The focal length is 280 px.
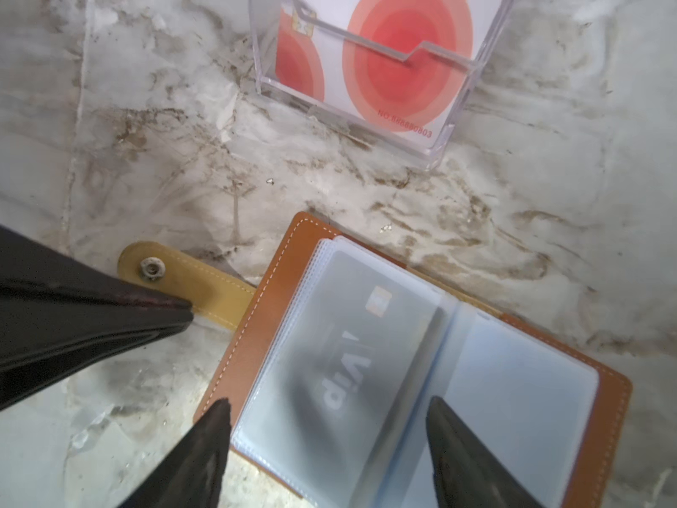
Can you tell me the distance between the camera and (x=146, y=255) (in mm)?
123

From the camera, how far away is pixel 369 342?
0.405ft

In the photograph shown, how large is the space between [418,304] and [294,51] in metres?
0.124

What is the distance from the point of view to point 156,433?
13.0 centimetres

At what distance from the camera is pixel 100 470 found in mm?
128

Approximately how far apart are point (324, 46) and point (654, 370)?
19.3cm

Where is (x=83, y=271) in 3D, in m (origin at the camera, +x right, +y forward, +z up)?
(-0.085, 0.091, -0.006)

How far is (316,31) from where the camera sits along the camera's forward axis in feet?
0.412

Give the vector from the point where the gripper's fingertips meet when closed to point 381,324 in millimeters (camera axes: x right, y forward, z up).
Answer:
(23, 29, 21)

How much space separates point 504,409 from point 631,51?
17.8cm

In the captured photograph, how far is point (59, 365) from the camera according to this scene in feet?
0.332

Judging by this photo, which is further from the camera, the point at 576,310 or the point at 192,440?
the point at 576,310

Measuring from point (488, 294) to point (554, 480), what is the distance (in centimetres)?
6.9

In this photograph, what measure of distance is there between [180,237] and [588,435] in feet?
0.650

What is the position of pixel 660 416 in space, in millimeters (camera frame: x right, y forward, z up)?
(131, 121, -62)

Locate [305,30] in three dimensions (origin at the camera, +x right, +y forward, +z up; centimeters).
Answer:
(-1.5, 12.7, 9.5)

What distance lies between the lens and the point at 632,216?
135 mm

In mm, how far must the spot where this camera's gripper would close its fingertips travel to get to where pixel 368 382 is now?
30

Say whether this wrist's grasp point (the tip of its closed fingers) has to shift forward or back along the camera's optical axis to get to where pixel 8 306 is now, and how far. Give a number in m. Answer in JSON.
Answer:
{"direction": "back", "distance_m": 0.022}

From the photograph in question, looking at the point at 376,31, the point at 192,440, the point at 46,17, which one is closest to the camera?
the point at 192,440

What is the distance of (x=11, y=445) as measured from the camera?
5.20 inches

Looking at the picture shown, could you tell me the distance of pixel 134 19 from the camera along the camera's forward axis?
17.0 cm

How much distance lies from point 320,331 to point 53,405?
0.136 metres

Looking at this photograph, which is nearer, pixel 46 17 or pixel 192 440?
pixel 192 440

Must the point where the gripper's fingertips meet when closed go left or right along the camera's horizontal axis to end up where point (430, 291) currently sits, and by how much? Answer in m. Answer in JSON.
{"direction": "right", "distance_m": 0.044}

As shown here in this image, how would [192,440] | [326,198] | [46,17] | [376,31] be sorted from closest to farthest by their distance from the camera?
[192,440], [376,31], [326,198], [46,17]

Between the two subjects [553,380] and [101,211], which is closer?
[553,380]
